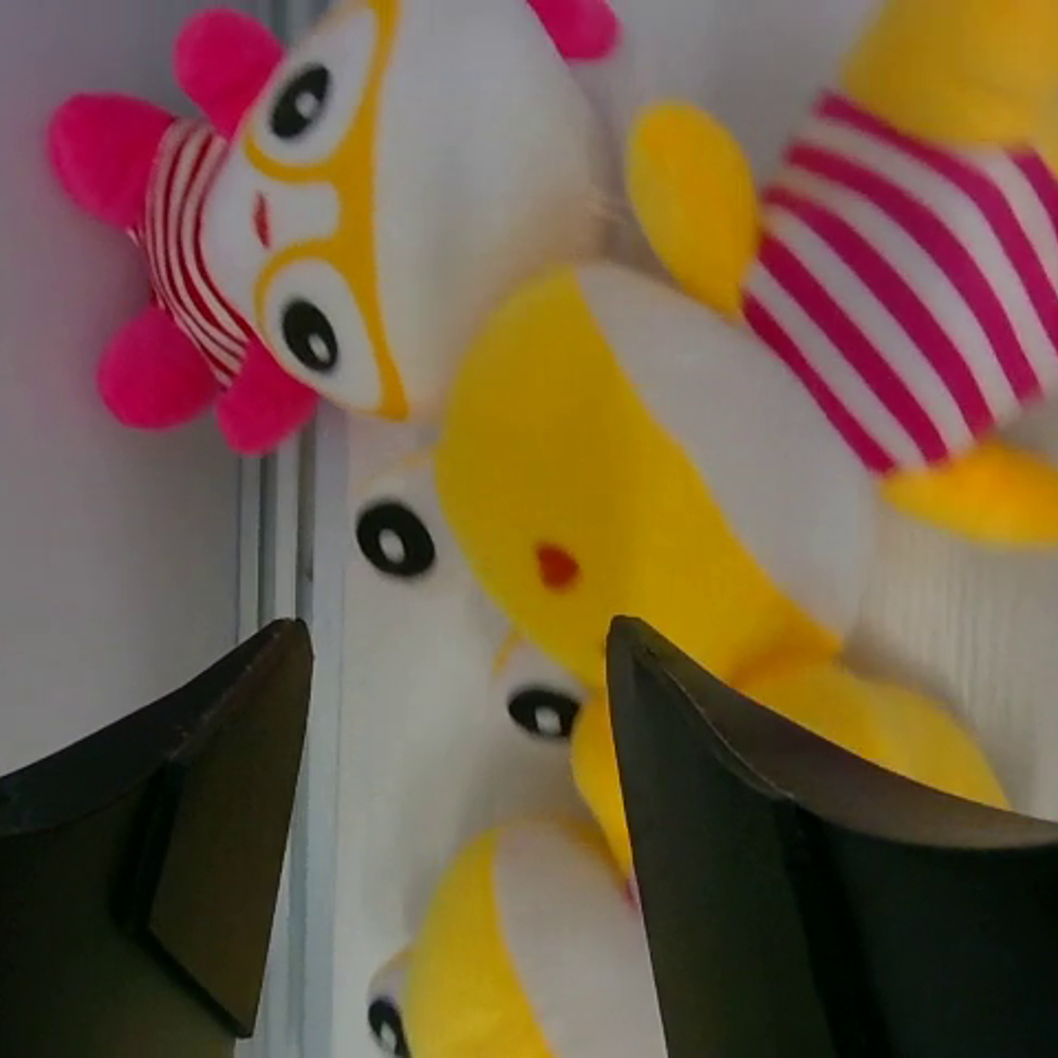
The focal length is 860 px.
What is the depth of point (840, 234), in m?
0.182
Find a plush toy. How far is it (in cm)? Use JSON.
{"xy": [137, 166], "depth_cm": 28.5}
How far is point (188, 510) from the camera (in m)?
0.348
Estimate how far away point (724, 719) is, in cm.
9.6
